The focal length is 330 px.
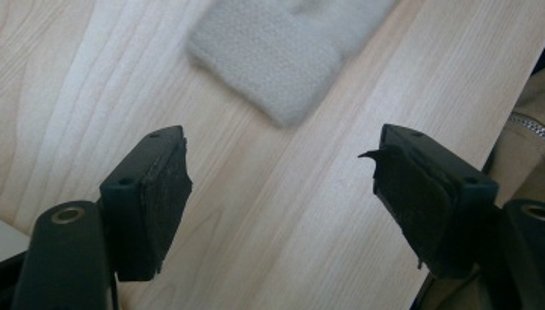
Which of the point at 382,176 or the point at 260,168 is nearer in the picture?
the point at 382,176

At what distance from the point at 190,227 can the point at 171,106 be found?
6.8cm

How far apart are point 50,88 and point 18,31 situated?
37 mm

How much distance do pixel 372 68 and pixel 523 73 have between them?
0.098 metres

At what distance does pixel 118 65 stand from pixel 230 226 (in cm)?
10.9

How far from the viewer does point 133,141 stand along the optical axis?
177 millimetres

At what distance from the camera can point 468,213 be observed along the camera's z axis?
74 millimetres

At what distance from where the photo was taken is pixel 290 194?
18.7 cm

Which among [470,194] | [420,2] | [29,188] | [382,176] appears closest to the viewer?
[470,194]

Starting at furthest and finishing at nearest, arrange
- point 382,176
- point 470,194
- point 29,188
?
1. point 29,188
2. point 382,176
3. point 470,194

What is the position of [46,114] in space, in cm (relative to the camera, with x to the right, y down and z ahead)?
(-12.4, -2.2, 17.2)

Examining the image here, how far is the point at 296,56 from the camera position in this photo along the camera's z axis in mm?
176

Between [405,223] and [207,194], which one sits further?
[207,194]

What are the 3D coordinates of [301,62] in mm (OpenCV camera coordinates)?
(15, -50, 177)

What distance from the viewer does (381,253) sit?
0.630 feet

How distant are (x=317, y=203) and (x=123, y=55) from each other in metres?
0.138

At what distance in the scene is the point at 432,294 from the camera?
245mm

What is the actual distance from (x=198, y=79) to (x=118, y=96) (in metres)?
0.045

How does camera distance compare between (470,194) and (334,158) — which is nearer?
(470,194)

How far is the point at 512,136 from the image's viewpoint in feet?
0.729

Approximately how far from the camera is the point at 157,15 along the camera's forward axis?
183 millimetres

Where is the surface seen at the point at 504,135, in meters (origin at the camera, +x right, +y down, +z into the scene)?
(0.154, -0.013, 0.223)

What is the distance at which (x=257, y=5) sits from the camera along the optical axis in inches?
6.73
